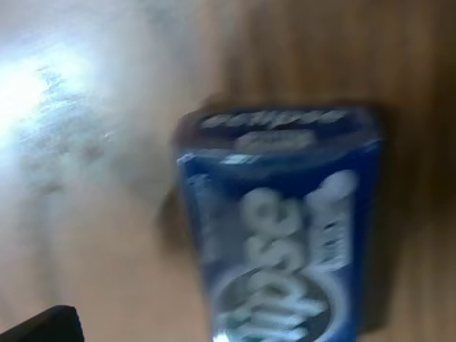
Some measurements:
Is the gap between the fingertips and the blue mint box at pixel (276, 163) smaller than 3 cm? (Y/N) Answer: N
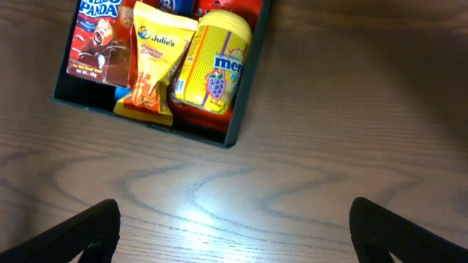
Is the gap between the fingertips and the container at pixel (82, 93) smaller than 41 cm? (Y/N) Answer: Y
